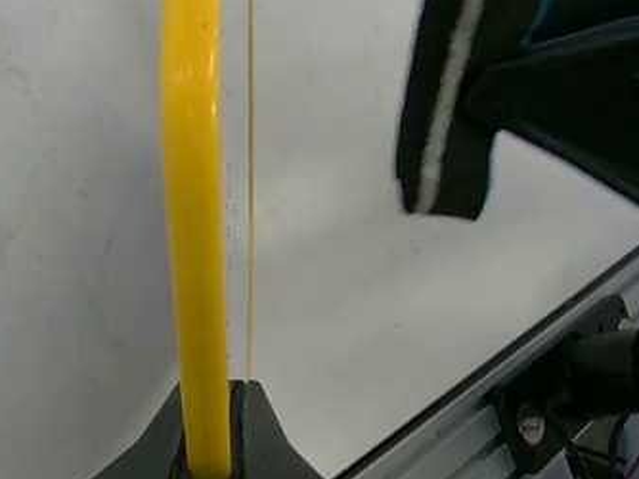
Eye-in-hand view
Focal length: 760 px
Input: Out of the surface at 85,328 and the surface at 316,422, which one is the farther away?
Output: The surface at 316,422
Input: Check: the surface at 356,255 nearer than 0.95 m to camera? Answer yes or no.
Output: Yes
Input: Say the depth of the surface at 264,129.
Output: Around 0.446 m
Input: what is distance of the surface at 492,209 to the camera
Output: Around 0.577 m
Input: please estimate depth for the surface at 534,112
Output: Around 0.184 m
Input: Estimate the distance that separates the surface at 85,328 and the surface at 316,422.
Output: Around 0.148 m
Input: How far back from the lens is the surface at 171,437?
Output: Around 0.105 m
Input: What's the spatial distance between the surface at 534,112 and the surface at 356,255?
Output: Around 0.293 m
